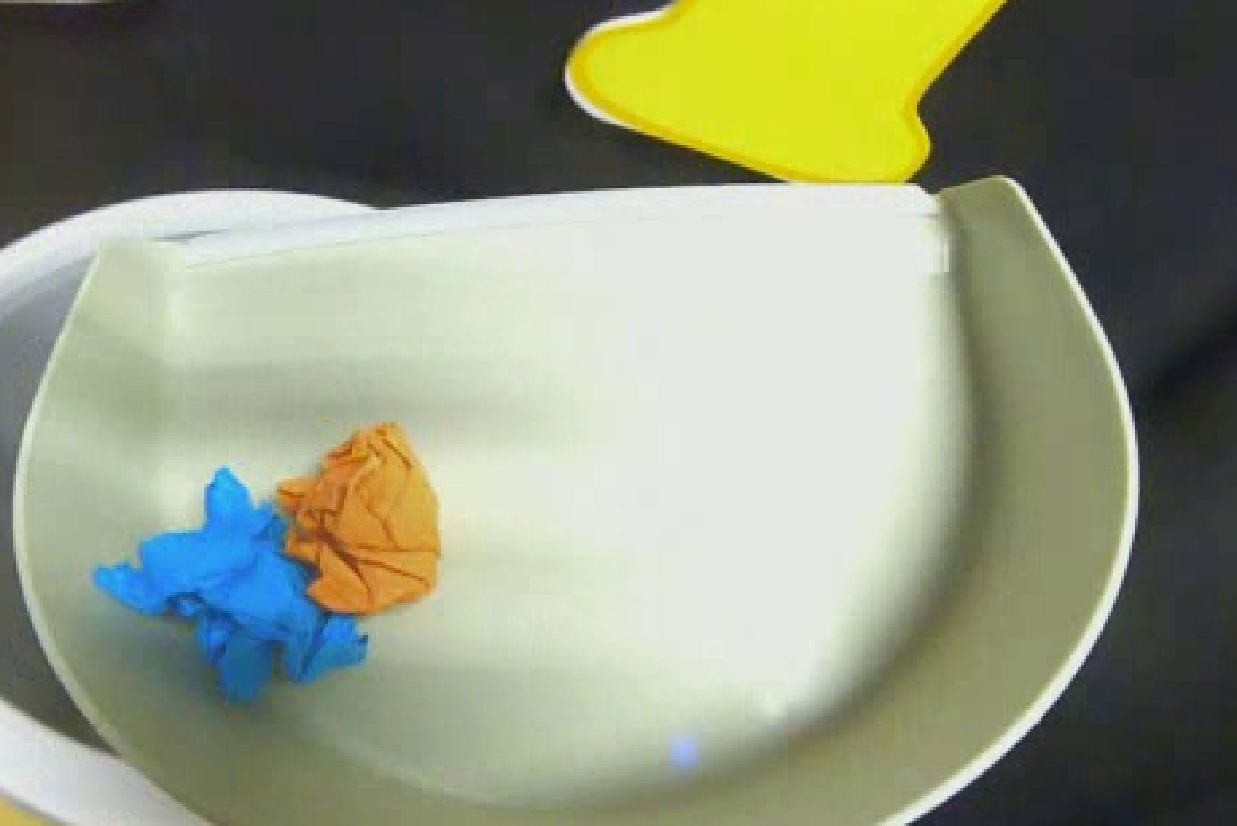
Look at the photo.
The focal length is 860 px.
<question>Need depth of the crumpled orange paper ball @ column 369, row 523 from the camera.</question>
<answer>159 mm.</answer>
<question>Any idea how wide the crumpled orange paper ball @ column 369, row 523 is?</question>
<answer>31 mm.</answer>
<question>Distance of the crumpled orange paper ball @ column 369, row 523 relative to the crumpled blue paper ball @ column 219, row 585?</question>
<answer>32 mm.</answer>
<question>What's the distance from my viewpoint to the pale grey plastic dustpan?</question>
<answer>155 mm.</answer>
